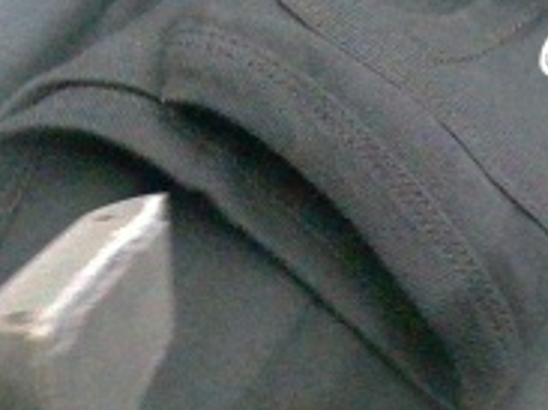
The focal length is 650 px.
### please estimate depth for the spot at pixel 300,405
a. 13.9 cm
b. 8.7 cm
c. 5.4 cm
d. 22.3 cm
a.

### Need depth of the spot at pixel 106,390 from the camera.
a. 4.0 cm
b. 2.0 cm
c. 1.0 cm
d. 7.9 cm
d.

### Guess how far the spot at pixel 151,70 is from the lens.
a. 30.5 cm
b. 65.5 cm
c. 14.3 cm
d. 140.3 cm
c.

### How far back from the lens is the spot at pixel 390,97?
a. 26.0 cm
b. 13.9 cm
b.

